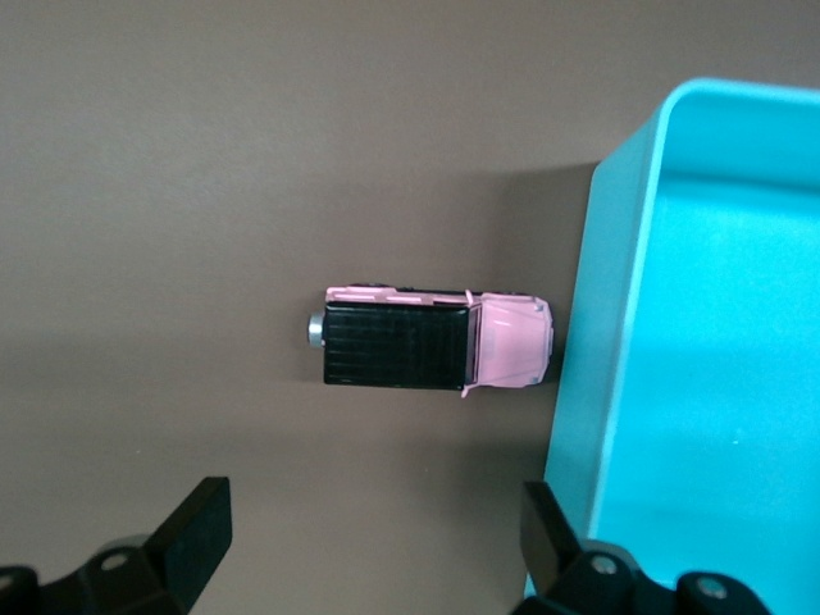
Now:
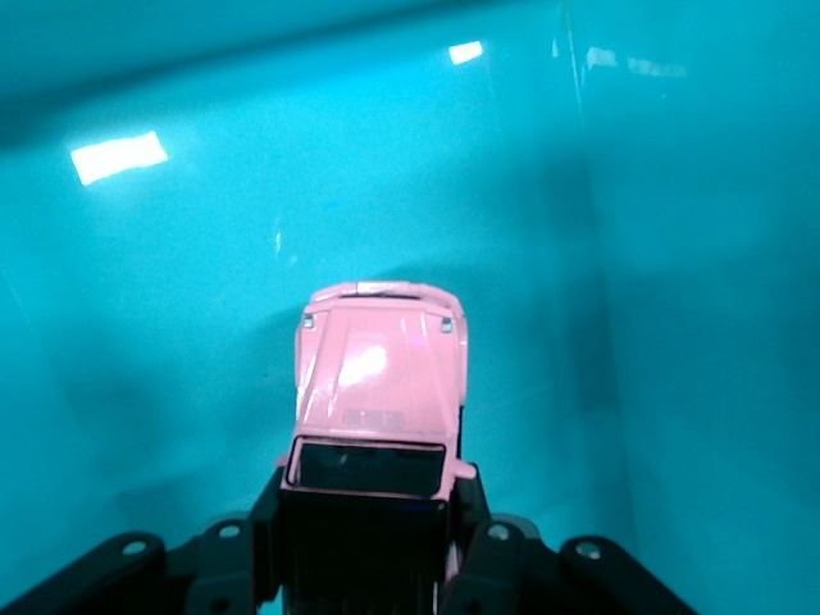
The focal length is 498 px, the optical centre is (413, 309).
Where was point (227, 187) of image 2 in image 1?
[728, 252]
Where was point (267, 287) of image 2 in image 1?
[720, 319]
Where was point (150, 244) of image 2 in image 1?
[669, 267]
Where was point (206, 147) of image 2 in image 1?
[728, 226]
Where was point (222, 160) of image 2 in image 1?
[733, 236]
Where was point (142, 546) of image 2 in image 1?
on the gripper
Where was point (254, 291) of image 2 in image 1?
[711, 318]
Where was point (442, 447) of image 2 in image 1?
moved
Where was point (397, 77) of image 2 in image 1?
out of view
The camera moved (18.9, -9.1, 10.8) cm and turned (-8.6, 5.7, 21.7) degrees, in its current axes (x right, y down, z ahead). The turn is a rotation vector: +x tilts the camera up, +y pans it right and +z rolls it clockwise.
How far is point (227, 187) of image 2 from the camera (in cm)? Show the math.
Same point in image 1: (728, 252)
Lens distortion: small
Corrected for the turn = (728, 252) rotated by (8.6, -5.7, -21.7) degrees = (620, 77)
Parallax in x = 620 - 227 = 393 px
Pixels from centre = 620 - 413 = 207 px
Depth = (focal length * move right - pixels from centre * move ahead) / parallax = (498 * 18.9 - 207 * 10.8) / 393 = (9412.2 - 2235.6) / 393 = 7176.6 / 393 = 18.3 cm
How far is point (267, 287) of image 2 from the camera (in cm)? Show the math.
Same point in image 1: (720, 319)
Lens distortion: small
Corrected for the turn = (720, 319) rotated by (8.6, -5.7, -21.7) degrees = (632, 145)
Parallax in x = 632 - 267 = 365 px
Pixels from centre = 632 - 413 = 219 px
Depth = (focal length * move right - pixels from centre * move ahead) / parallax = (498 * 18.9 - 219 * 10.8) / 365 = (9412.2 - 2365.2) / 365 = 7047 / 365 = 19.3 cm
